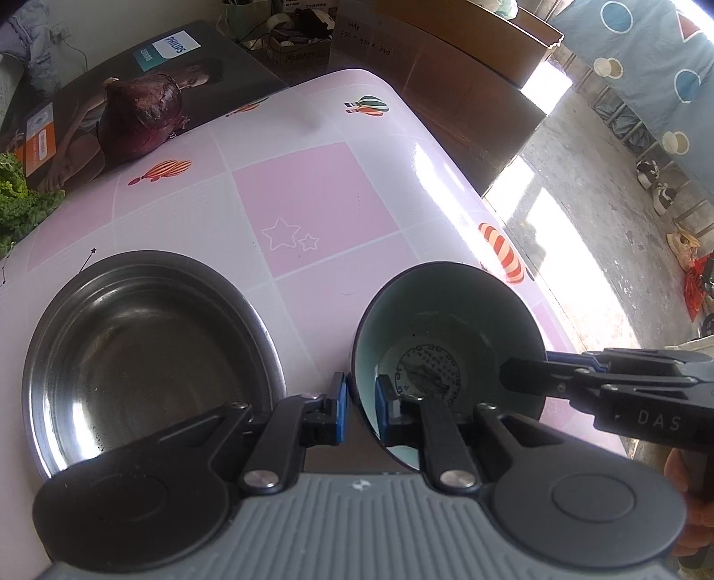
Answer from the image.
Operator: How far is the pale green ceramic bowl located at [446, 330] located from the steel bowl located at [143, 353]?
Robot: 7.2 in
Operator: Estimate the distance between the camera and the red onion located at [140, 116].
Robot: 9.1 in
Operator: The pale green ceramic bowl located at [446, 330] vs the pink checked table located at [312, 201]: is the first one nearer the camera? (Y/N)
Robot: Y
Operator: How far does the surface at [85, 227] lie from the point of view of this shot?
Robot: 7.6 in
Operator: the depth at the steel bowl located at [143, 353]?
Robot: 6.7 in
